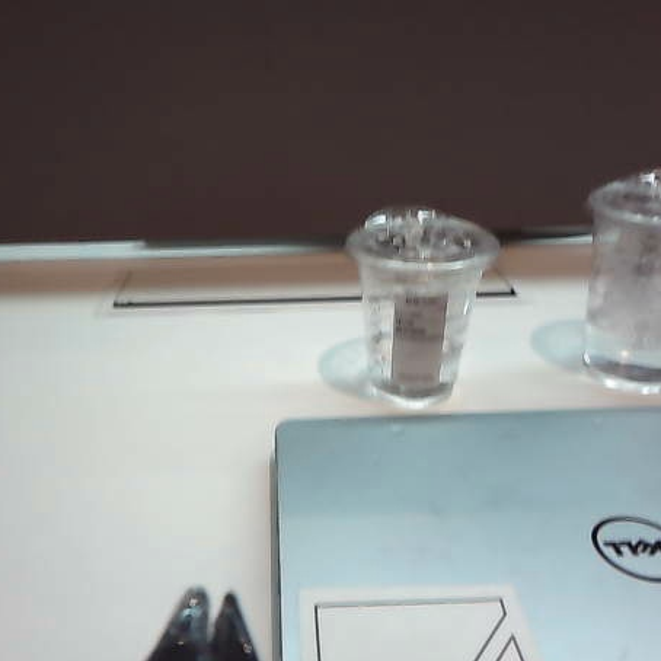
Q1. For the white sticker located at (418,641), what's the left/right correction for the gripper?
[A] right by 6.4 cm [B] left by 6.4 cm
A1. A

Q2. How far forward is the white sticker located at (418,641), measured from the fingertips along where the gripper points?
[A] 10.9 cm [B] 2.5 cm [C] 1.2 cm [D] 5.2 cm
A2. A

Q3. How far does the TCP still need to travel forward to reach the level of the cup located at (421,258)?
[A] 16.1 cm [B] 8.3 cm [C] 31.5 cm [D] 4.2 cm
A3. C

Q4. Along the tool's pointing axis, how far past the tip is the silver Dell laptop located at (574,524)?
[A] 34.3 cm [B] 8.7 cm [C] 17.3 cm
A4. C

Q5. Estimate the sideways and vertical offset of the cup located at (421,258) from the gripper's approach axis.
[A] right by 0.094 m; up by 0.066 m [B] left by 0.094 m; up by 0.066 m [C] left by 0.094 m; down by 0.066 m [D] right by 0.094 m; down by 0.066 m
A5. D

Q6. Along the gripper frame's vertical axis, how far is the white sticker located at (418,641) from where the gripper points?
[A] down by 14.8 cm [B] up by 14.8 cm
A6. A

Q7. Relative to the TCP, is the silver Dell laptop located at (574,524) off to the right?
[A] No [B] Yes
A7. B

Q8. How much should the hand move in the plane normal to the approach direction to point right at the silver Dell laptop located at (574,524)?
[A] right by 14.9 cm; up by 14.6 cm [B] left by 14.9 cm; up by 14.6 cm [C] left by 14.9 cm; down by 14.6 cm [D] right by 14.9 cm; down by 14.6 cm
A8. D

